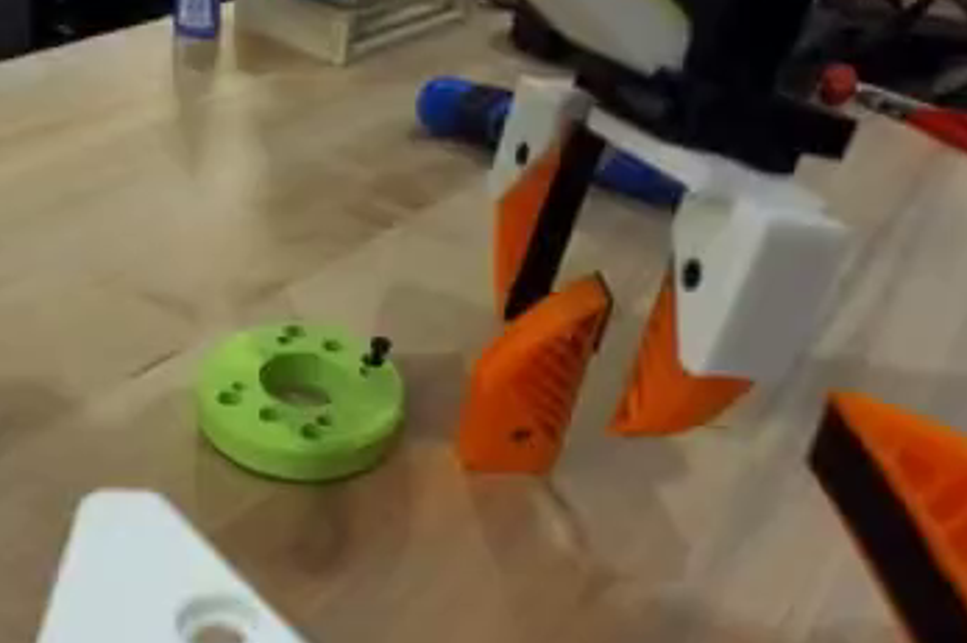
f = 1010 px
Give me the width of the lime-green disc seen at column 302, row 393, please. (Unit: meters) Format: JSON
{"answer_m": 0.084}
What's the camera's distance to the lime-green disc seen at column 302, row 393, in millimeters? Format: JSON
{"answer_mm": 448}
